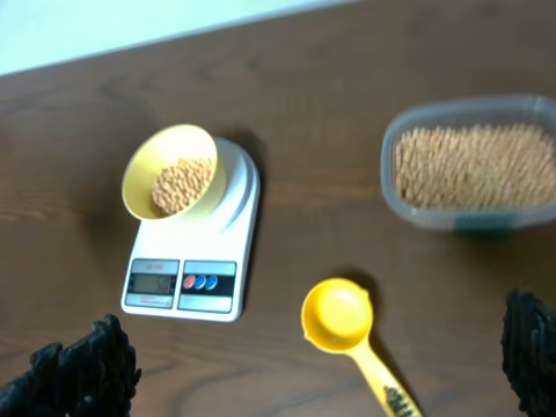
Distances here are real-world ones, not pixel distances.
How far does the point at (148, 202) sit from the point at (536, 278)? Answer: 40.4 centimeters
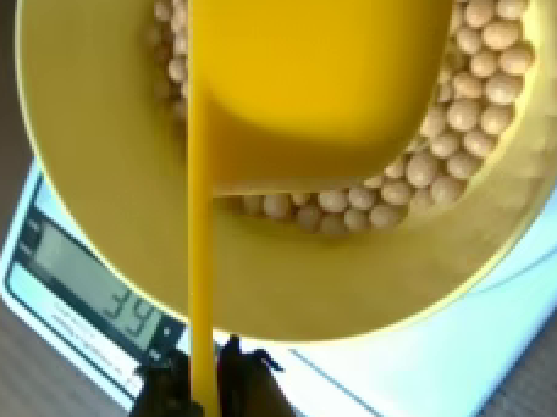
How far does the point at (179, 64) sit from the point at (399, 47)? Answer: 11.1 centimeters
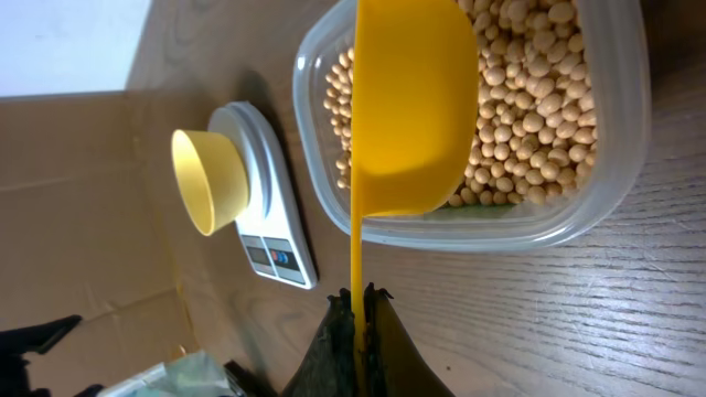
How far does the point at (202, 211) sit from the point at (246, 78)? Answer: 16.6 centimeters
